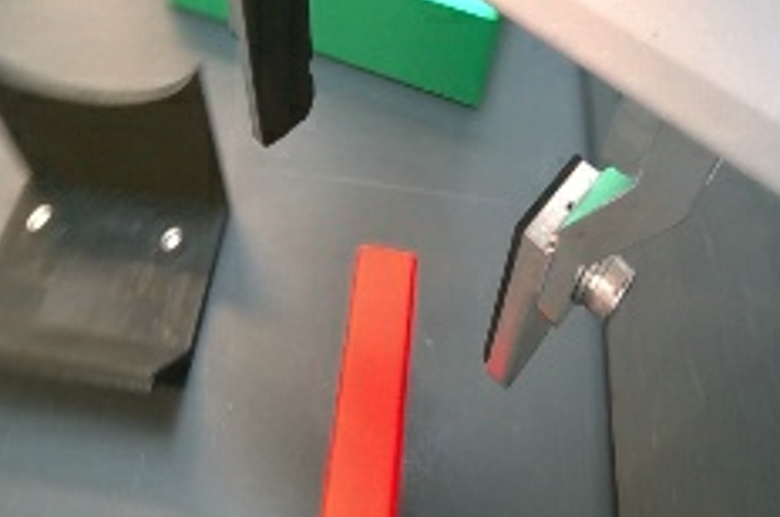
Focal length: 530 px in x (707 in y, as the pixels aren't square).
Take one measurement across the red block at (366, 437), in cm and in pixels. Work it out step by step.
Physical size ≈ 2.3 cm
Edges: (333, 434), (400, 441)
Size in the image = √((400 - 333)² + (441 - 434)²) = 67 px
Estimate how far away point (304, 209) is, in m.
0.30
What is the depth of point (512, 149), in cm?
32.0
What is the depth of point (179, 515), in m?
0.23
